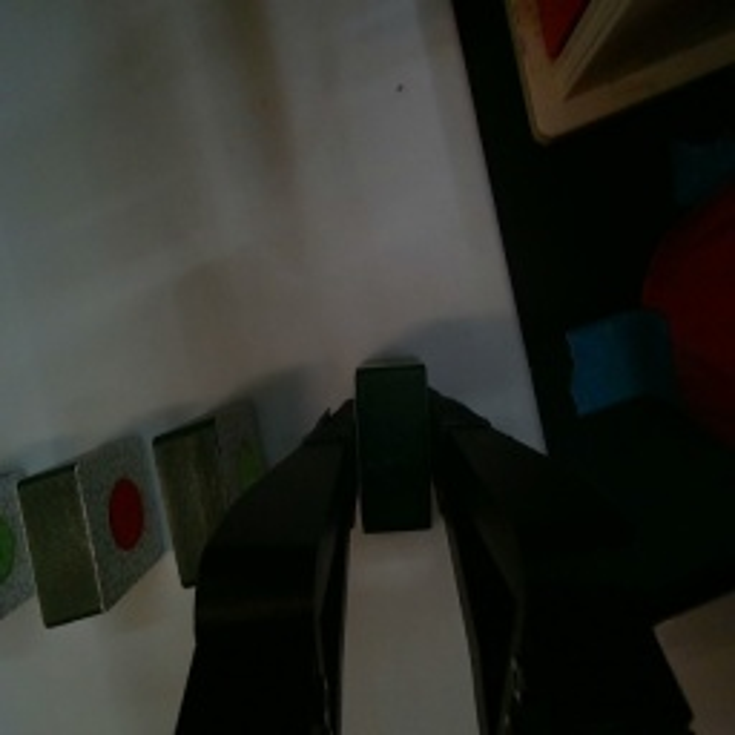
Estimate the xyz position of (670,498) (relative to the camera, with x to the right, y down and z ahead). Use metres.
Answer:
(0.107, 0.034, 0.159)

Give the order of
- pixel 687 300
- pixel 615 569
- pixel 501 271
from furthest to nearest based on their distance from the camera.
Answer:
1. pixel 501 271
2. pixel 687 300
3. pixel 615 569

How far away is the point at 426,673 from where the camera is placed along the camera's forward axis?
16.7 cm

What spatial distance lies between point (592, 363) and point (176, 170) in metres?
0.159

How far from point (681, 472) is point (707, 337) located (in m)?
0.054

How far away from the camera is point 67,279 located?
0.168 meters

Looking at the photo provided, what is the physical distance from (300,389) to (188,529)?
52mm

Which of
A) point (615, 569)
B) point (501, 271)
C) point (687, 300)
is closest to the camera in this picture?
point (615, 569)

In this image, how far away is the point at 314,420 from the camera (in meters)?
0.165

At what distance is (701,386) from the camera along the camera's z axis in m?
0.126

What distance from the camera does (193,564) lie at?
0.135m

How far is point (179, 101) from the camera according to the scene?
0.532ft

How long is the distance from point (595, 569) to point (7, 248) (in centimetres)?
20.8

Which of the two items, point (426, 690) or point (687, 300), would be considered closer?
point (687, 300)

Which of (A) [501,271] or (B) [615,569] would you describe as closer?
(B) [615,569]

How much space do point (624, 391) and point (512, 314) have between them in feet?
0.147

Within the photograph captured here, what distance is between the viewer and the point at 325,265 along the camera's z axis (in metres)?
0.162

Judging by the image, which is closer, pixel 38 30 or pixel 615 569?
pixel 615 569

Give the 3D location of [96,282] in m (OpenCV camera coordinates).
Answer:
(-0.103, -0.024, 0.167)

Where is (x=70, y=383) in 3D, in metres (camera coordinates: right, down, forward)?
(-0.115, 0.004, 0.170)

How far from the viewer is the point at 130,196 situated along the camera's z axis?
0.541 feet

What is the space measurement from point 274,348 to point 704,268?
135mm

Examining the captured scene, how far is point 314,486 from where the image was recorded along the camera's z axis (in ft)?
0.301
